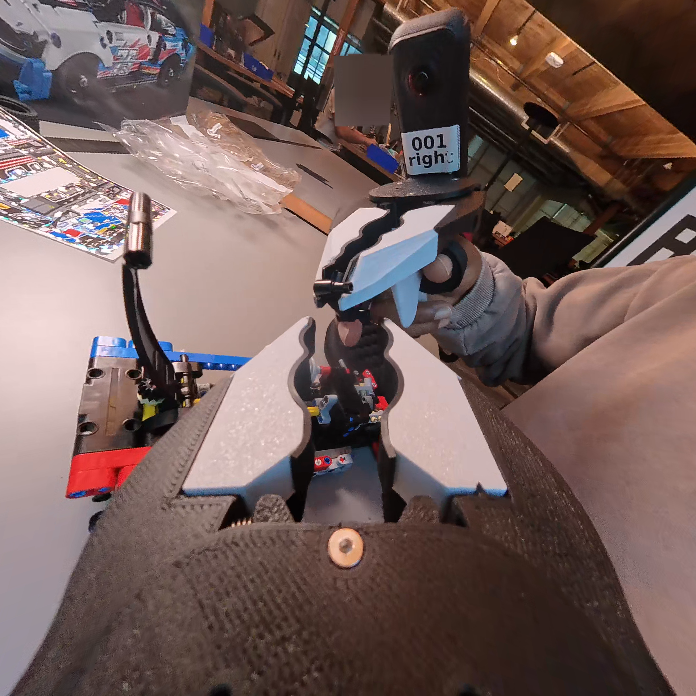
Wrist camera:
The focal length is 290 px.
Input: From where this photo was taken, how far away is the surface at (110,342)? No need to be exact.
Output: approx. 7 inches
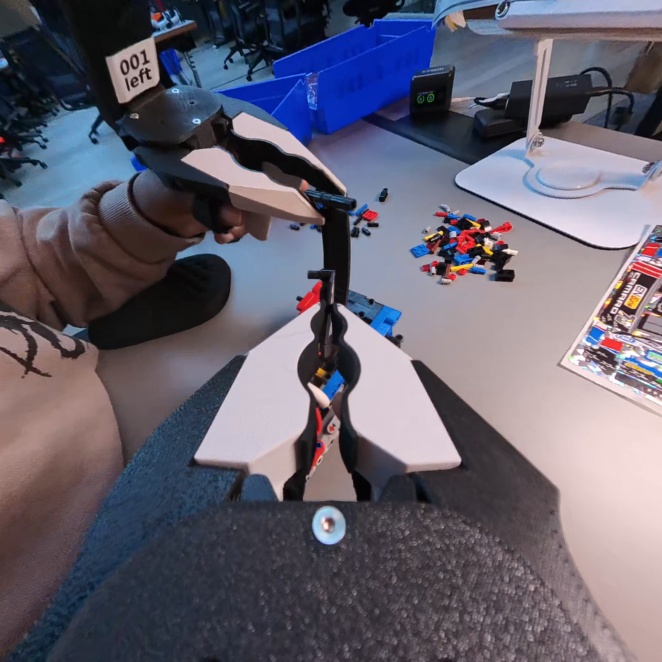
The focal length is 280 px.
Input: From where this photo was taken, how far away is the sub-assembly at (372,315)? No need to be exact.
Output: approx. 9 inches
